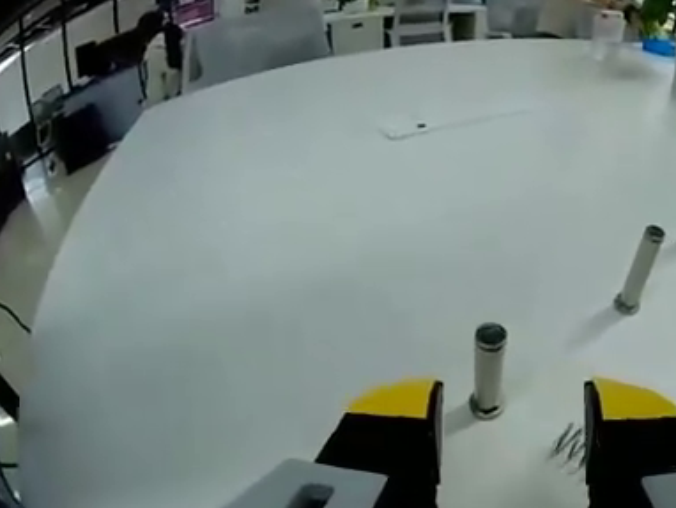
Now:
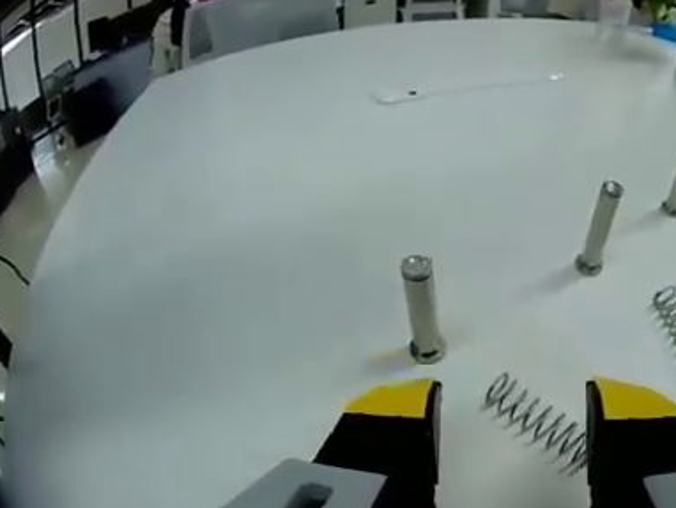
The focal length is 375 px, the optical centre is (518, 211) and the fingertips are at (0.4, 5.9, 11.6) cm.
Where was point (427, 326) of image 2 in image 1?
[492, 386]
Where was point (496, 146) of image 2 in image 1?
[513, 182]
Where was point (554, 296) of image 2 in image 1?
[597, 338]
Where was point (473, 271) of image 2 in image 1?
[515, 318]
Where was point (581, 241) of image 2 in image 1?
[619, 282]
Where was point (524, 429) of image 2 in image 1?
[572, 460]
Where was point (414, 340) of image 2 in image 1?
[475, 396]
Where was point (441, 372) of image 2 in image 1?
[503, 425]
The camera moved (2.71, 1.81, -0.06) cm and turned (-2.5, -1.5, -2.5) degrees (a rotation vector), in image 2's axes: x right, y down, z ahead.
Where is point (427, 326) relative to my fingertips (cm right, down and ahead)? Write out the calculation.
Match in image 1: (492, 386)
Lens distortion: noticeable, but triangulation still works here
With the camera's turn undone = (492, 386) rotated by (2.5, 1.5, 2.5) degrees = (495, 365)
Parallax in x = 495 − 427 = 68 px
Pixels from centre = 495 − 518 = -23 px
Depth = (focal length × move right − pixels from centre × move ahead) / parallax = (375 × 2.71 − (-23) × (-0.06)) / 68 = (1016.25 − 1.38) / 68 = 1014.87 / 68 = 14.9 cm
Right of the camera ≈ -3.9 cm
Down from the camera ≈ 4.9 cm
Offset = (right, down, depth) − fingertips = (-3.9, 4.9, 14.9) − (0.4, 5.9, 11.6) = (-4.3, -1.0, 3.3) cm
Is that point where the fingertips would close? no
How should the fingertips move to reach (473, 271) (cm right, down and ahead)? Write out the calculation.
Match in image 1: (515, 318)
Lens distortion: small
With the camera's turn undone = (515, 318) rotated by (2.5, 1.5, 2.5) degrees = (521, 300)
Parallax in x = 521 − 473 = 48 px
Pixels from centre = 521 − 518 = 3 px
Depth = (focal length × move right − pixels from centre × move ahead) / parallax = (375 × 2.71 − 3 × (-0.06)) / 48 = (1016.25 − (-0.18)) / 48 = 1016.43 / 48 = 21.2 cm
Right of the camera = (x − centre x) × depth / focal length = (473 − 518) × 21.2 / 375 = -2.5 cm
Down from the camera = (y − centre y) × depth / focal length = (271 − 211) × 21.2 / 375 = 3.4 cm
Offset = (right, down, depth) − fingertips = (-2.5, 3.4, 21.2) − (0.4, 5.9, 11.6) = (-2.9, -2.5, 9.6) cm
Is that point where the fingertips would close? no
